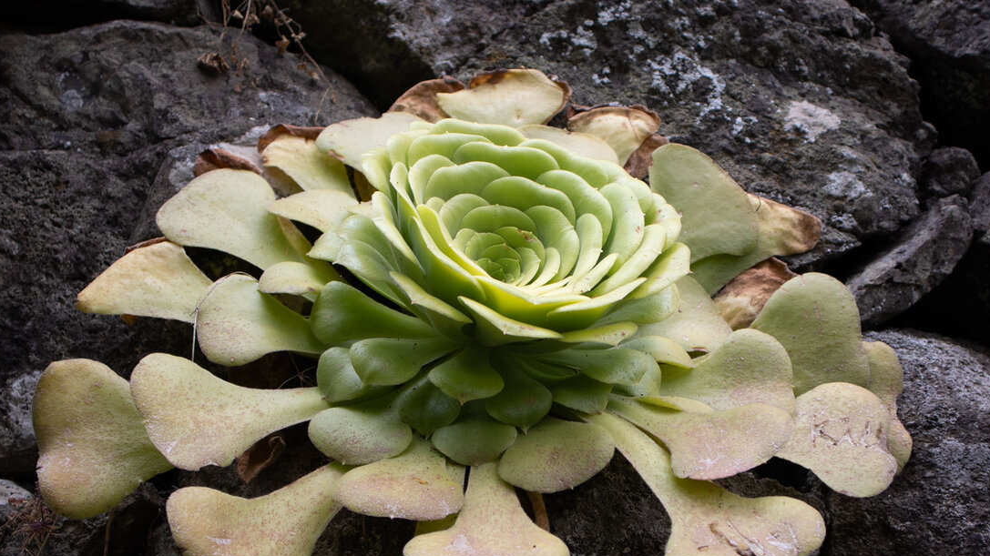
> Which is at a greater distance from the camera, the point at (923, 274) or the fleshy leaf @ (718, 517)? Return JSON.
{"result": "point at (923, 274)"}
> Which is at a greater distance from the camera, the point at (178, 385) or the dried brown leaf @ (750, 291)? Return JSON.
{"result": "dried brown leaf @ (750, 291)"}
> Which is at a greater distance from the camera, the point at (983, 87) or the point at (933, 532)? Return JSON.
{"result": "point at (983, 87)"}
